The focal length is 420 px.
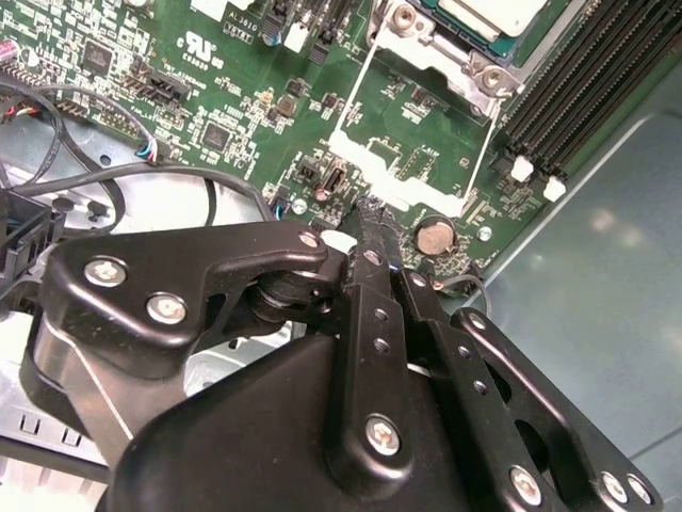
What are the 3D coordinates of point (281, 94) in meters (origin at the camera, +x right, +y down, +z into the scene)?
(-0.026, -0.072, 0.191)

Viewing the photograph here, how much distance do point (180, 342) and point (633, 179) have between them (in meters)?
0.195

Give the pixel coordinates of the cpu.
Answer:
(488, 13)

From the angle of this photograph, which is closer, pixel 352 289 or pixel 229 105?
pixel 352 289

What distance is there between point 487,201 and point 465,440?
168 mm

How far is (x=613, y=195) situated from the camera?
0.613 ft

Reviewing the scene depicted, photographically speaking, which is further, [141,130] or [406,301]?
[141,130]

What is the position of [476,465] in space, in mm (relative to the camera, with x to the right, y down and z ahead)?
(22, 34, 68)

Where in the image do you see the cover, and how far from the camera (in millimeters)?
(442,51), 173 millimeters

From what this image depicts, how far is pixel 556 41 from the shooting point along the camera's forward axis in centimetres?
17.7

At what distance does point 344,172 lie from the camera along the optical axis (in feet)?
0.653

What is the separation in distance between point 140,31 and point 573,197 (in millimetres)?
213

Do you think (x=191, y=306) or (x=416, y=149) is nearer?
(x=191, y=306)

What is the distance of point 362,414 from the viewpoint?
64 mm

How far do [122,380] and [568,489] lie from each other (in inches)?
3.38

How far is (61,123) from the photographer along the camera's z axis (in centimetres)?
19.2

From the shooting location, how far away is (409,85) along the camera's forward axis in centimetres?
18.9

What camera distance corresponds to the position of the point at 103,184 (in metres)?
0.201

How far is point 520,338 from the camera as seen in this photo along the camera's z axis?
202 millimetres
